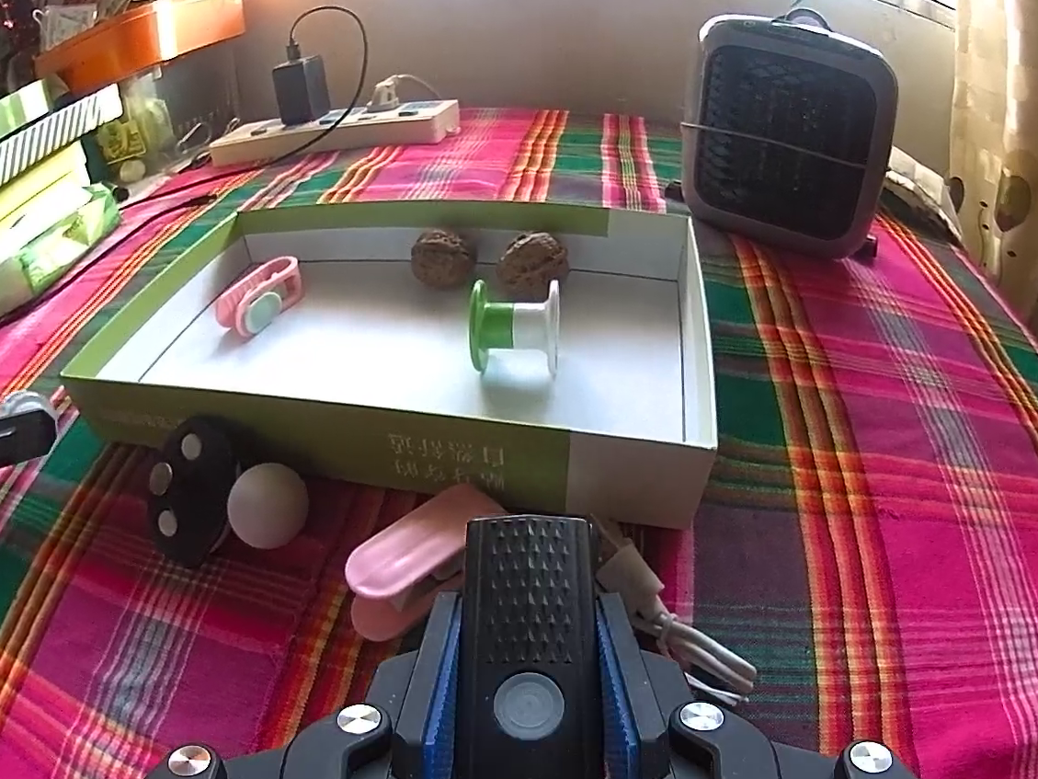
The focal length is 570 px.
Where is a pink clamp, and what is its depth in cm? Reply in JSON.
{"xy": [400, 571], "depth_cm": 12.9}
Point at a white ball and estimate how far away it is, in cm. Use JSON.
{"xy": [268, 500], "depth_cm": 14.8}
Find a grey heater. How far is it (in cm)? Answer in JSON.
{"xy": [789, 114], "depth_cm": 22.4}
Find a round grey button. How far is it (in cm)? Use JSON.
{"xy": [528, 700], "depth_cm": 9.7}
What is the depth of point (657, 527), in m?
0.16
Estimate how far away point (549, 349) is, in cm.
18.8
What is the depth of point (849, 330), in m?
0.23
